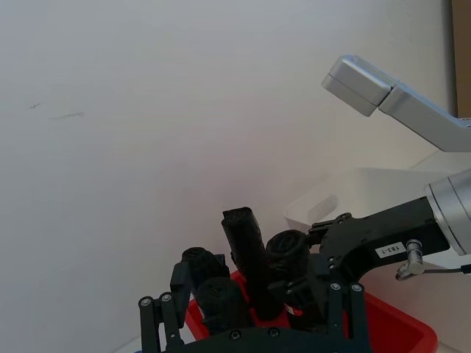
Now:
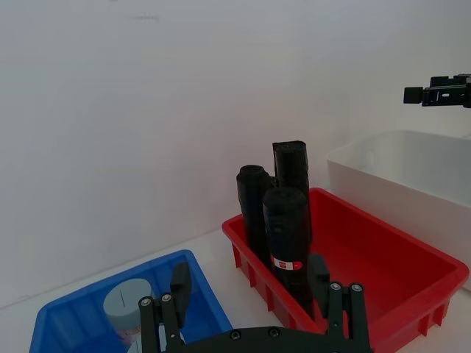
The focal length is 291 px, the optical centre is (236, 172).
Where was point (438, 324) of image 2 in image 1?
out of view
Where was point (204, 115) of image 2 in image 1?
[150, 194]
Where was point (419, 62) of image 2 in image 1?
hidden
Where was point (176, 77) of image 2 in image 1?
[113, 164]
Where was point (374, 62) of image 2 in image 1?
[318, 106]
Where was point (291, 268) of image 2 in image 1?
out of view
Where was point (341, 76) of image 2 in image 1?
[288, 126]
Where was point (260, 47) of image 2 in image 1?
[197, 117]
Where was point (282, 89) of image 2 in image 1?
[228, 151]
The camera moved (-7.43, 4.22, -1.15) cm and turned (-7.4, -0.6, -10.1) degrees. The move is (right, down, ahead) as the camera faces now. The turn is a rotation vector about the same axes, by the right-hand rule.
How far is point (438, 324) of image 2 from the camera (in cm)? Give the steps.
Match in image 1: out of view, so can't triangulate
Depth by eye ~ 30.4 cm
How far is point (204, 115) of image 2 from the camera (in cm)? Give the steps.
Match in image 1: (150, 194)
Lens distortion: small
With the camera's turn undone = (150, 194) rotated by (7.4, 0.6, 10.1) degrees = (154, 141)
Disparity in x = 154 - 204 = -50 px
Pixels from centre = 154 - 236 = -82 px
Depth = (focal length * move right - pixels from centre * move ahead) / disparity = (291 * (-7.43) - (-82) * (-1.15)) / (-50) = (-2162.13 - 94.3) / (-50) = -2256.43 / (-50) = 45.1 cm
